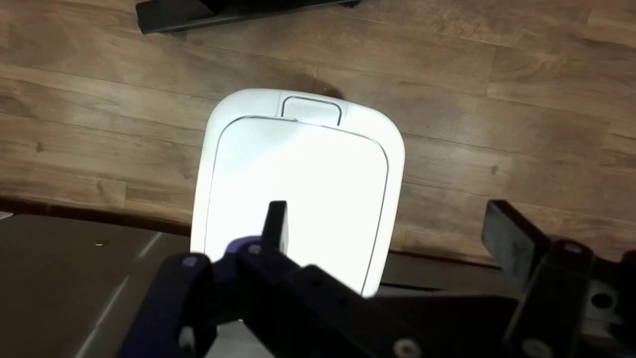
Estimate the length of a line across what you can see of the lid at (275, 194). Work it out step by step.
Actual span ≈ 25.8 cm
Endpoints: (212, 181), (379, 217)
Span in the image = √((379 - 212)² + (217 - 181)²) = 171 px
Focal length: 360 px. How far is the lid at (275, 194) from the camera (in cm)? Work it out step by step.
Depth = focal length · actual span / span in the image = 360 · 25.8 / 171 = 54.3 cm
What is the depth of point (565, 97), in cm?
106.3
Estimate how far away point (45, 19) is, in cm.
103.8
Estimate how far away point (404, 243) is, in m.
1.157
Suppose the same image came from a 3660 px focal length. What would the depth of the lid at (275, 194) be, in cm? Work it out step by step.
Depth = focal length · actual span / span in the image = 3660 · 25.8 / 171 = 552.2 cm
